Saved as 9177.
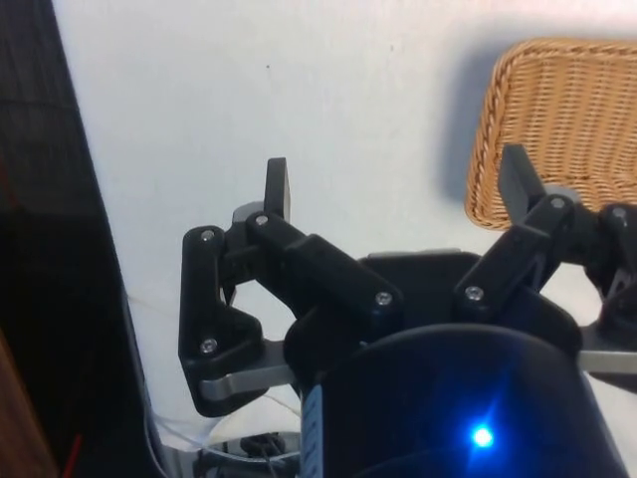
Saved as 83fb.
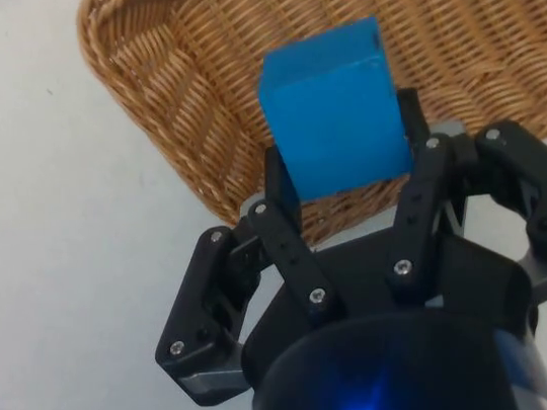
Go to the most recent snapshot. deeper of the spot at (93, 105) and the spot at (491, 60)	spot at (93, 105)
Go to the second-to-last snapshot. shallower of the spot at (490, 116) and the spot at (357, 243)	spot at (490, 116)
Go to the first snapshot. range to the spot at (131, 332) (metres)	0.807
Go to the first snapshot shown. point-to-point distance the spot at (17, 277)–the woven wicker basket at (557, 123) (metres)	1.354
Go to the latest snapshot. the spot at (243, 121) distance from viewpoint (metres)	0.395
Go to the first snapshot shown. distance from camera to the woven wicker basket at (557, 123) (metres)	0.573
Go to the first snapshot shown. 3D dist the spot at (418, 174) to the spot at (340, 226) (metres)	0.105
